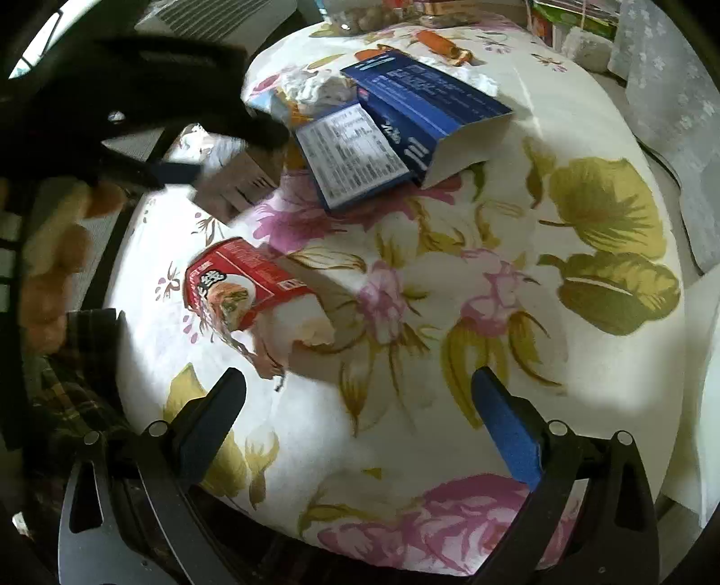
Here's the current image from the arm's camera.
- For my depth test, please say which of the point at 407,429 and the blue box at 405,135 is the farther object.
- the blue box at 405,135
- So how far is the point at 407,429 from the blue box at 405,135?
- 6.5 in
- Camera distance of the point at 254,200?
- 5.9 in
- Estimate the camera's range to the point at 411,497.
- 4.5 in
